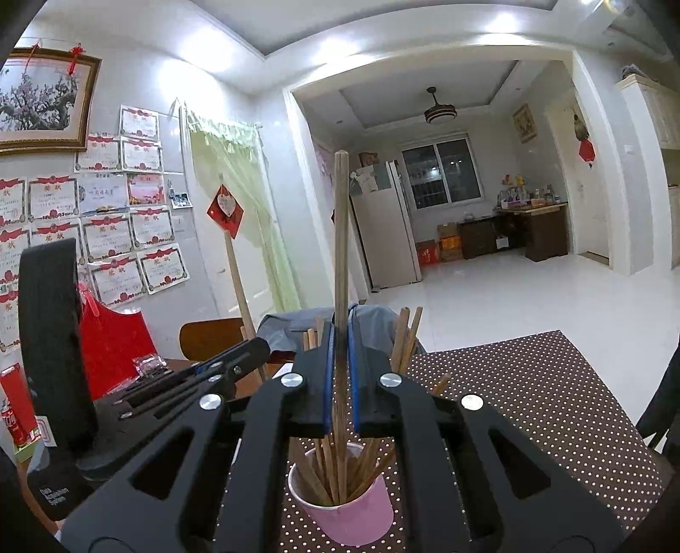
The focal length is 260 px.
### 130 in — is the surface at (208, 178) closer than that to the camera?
Yes.

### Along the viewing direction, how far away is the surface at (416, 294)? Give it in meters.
Approximately 3.125 m.

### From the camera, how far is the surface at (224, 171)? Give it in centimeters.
Approximately 174.0 cm.

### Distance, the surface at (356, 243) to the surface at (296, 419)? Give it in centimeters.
Approximately 344.5 cm.

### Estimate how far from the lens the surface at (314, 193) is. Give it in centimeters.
Approximately 220.1 cm.

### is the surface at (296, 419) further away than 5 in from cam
No.

